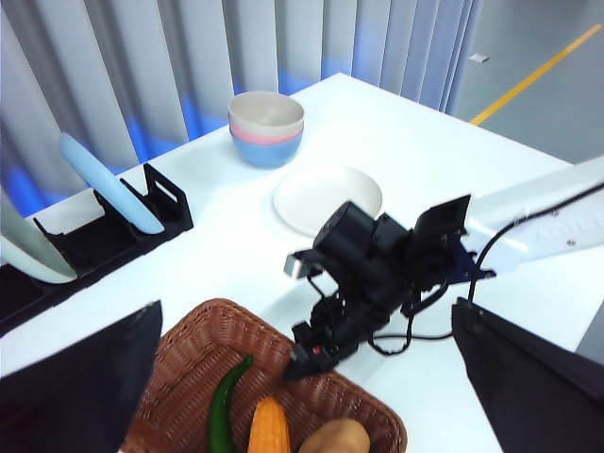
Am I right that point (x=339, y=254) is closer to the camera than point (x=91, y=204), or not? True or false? True
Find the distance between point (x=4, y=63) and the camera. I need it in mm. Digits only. 629
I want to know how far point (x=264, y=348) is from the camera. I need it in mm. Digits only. 546
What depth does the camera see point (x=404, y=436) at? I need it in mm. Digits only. 443
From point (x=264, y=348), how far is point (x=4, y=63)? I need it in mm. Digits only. 564
